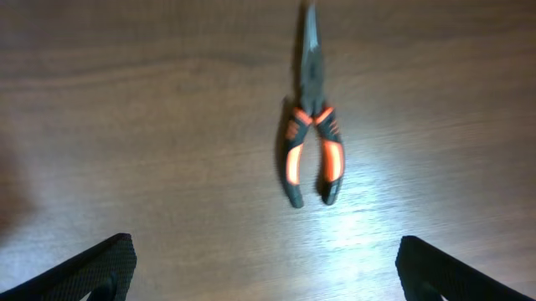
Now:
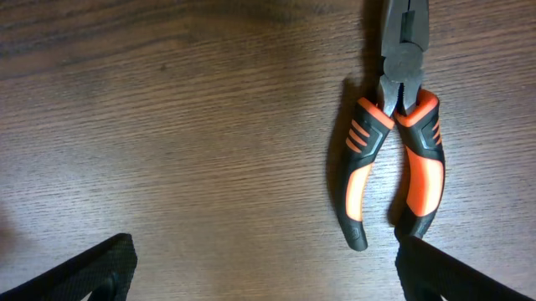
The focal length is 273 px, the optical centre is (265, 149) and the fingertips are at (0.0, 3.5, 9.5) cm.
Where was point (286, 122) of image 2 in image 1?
[252, 122]
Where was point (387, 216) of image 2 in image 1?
[315, 187]
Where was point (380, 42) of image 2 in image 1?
[300, 77]
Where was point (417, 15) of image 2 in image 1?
[318, 64]
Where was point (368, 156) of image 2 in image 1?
[299, 140]
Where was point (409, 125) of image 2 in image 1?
[320, 122]
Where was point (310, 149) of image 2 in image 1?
[266, 140]
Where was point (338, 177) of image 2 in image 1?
[282, 157]
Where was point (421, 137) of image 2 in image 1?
[327, 128]
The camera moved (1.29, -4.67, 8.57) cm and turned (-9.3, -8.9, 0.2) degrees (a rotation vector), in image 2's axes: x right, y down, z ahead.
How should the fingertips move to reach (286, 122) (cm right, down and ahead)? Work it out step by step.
In image 1: (252, 122)
Lens distortion: small
Without the rotation = (252, 122) rotated by (9.3, 8.9, -0.2) degrees = (295, 76)
Shift in y = 76 - 122 = -46 px
Pixels from centre = 76 - 149 = -73 px
Depth = (focal length × move down - pixels from centre × move ahead) / shift = (273 × (-4.67) - (-73) × 8.57) / (-46) = (-1274.91 - (-625.61)) / (-46) = -649.3 / (-46) = 14.1 cm
Right of the camera = (x - centre x) × depth / focal length = (286 - 265) × 14.1 / 273 = 1.1 cm
Down from the camera = (y - centre y) × depth / focal length = (122 - 149) × 14.1 / 273 = -1.4 cm
Offset = (right, down, depth) - fingertips = (1.1, -1.4, 14.1) - (0.0, 3.5, 9.5) = (1.1, -4.9, 4.6) cm
Between the fingers? no
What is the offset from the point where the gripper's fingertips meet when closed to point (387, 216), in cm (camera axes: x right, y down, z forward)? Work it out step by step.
In image 1: (315, 187)
Lens distortion: small
Without the rotation = (315, 187) rotated by (9.3, 8.9, -0.2) degrees = (360, 143)
Shift in y = 143 - 216 = -73 px
Pixels from centre = 143 - 149 = -6 px
Depth = (focal length × move down - pixels from centre × move ahead) / shift = (273 × (-4.67) - (-6) × 8.57) / (-73) = (-1274.91 - (-51.42)) / (-73) = -1223.49 / (-73) = 16.8 cm
Right of the camera = (x - centre x) × depth / focal length = (387 - 265) × 16.8 / 273 = 7.5 cm
Down from the camera = (y - centre y) × depth / focal length = (216 - 149) × 16.8 / 273 = 4.1 cm
Offset = (right, down, depth) - fingertips = (7.5, 4.1, 16.8) - (0.0, 3.5, 9.5) = (7.5, 0.6, 7.3) cm
Between the fingers? no
